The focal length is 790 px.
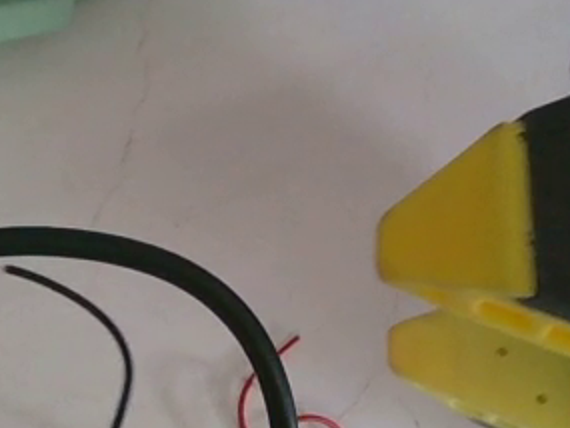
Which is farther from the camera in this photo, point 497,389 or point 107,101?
point 107,101

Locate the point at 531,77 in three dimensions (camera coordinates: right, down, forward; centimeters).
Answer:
(15.7, -8.7, 50.3)

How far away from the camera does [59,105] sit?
40.7 cm

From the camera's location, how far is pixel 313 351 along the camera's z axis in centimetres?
41.2

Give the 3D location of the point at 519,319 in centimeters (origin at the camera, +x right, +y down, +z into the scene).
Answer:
(4.2, 1.9, 14.1)

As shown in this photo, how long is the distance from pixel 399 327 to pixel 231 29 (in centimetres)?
25.8

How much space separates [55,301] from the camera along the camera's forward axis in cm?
38.0

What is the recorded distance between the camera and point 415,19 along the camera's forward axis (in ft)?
1.60

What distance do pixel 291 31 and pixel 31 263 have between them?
19.8 cm

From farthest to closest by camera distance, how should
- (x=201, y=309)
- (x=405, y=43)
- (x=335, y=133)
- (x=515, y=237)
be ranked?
1. (x=405, y=43)
2. (x=335, y=133)
3. (x=201, y=309)
4. (x=515, y=237)

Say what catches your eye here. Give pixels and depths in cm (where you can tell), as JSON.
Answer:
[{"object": "black cable", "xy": [37, 239]}, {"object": "pale table", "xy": [237, 109], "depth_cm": 43.7}]

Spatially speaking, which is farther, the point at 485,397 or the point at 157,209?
the point at 157,209

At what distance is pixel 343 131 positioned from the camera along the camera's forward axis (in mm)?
453

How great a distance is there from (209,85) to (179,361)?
0.15m

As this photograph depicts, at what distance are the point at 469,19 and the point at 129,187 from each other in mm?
245

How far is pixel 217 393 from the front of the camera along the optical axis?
0.39 meters

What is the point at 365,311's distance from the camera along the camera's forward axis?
1.401 ft

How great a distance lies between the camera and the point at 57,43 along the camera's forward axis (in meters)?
0.42
